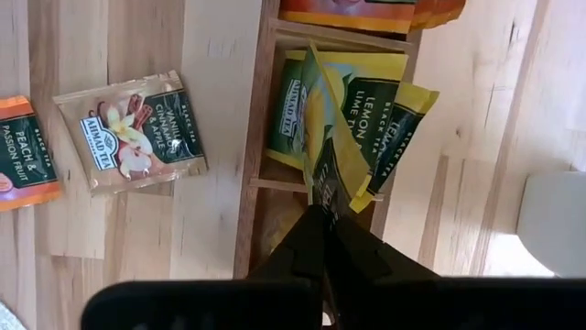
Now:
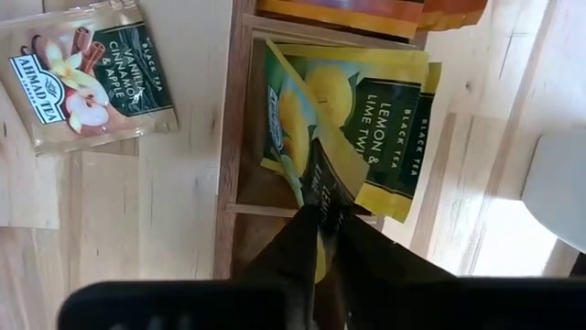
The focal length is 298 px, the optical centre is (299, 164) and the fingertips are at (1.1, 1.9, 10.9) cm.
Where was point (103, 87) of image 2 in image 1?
[148, 140]
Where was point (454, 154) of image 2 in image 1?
[449, 193]
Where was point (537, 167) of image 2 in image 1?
[527, 205]
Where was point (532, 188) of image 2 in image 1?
[526, 225]
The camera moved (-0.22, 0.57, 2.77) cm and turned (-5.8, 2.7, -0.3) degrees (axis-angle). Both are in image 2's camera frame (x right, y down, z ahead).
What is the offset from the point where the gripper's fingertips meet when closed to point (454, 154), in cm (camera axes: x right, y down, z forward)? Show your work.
Match in image 1: (449, 193)
Lens distortion: small
With the camera's turn undone = (449, 193) rotated by (5.8, -2.7, 0.3) degrees = (431, 163)
Disparity in x = 431 - 454 = -23 px
Pixels from centre = 431 - 299 = 132 px
Depth = (focal length * move right - pixels from centre * move ahead) / disparity = (298 * (-0.22) - 132 * 2.77) / (-23) = (-65.56 - 365.64) / (-23) = -431.2 / (-23) = 18.7 cm
Right of the camera = (x - centre x) * depth / focal length = (454 - 299) * 18.7 / 298 = 9.7 cm
Down from the camera = (y - centre y) * depth / focal length = (154 - 164) * 18.7 / 298 = -0.6 cm
Offset = (right, down, depth) - fingertips = (9.7, -0.6, 18.7) - (1.1, 1.9, 10.9) = (8.6, -2.5, 7.8) cm
If I closed now, would that point be between the fingertips? no
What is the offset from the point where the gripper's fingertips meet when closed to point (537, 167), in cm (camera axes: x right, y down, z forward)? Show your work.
Match in image 1: (527, 205)
Lens distortion: small
With the camera's turn undone = (527, 205) rotated by (5.8, -2.7, 0.3) degrees = (504, 175)
Disparity in x = 504 - 537 = -33 px
Pixels from centre = 504 - 299 = 205 px
Depth = (focal length * move right - pixels from centre * move ahead) / disparity = (298 * (-0.22) - 205 * 2.77) / (-33) = (-65.56 - 567.85) / (-33) = -633.41 / (-33) = 19.2 cm
Right of the camera ≈ 15.6 cm
Down from the camera ≈ 0.2 cm
Offset = (right, down, depth) - fingertips = (15.6, 0.2, 19.2) - (1.1, 1.9, 10.9) = (14.5, -1.7, 8.3) cm
If I closed now, would that point be between the fingertips? no
